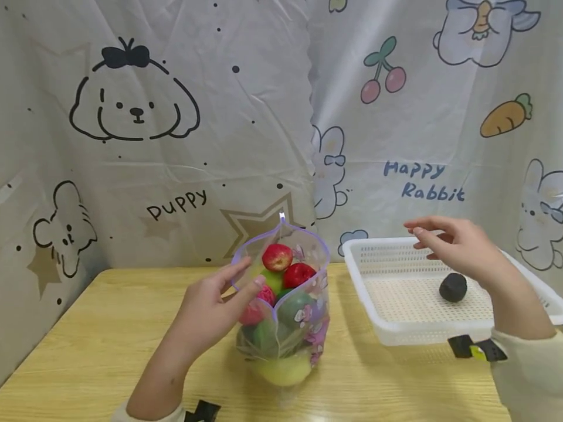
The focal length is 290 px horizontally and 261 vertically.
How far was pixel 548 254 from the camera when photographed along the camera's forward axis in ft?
1.865

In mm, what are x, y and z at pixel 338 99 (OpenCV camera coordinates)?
(116, -249, 584)

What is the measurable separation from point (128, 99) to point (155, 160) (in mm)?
132

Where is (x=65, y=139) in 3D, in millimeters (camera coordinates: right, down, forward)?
(-424, -156, 591)

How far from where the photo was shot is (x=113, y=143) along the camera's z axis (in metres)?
0.596

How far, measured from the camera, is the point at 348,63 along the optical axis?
556 millimetres

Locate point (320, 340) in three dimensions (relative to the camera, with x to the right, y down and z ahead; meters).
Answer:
(0.059, 0.218, 0.441)

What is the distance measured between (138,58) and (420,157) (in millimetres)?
622

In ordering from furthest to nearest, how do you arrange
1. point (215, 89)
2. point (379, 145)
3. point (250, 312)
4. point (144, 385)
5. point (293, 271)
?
point (379, 145), point (215, 89), point (293, 271), point (250, 312), point (144, 385)

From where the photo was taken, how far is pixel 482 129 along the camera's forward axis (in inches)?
25.35

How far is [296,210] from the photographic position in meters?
0.677

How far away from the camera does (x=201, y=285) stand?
332mm

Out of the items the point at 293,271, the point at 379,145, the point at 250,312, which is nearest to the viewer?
the point at 250,312

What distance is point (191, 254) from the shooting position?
73.2 cm

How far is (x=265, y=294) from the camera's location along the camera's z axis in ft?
1.470

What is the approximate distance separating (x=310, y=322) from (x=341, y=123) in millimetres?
438

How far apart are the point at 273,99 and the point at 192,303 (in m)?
0.441

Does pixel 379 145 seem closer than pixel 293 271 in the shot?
No

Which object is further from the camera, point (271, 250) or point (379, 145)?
point (379, 145)

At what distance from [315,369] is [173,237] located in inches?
17.44

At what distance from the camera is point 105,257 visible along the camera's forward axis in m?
0.754

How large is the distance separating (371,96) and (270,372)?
59.2 cm

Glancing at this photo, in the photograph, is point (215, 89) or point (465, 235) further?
point (215, 89)
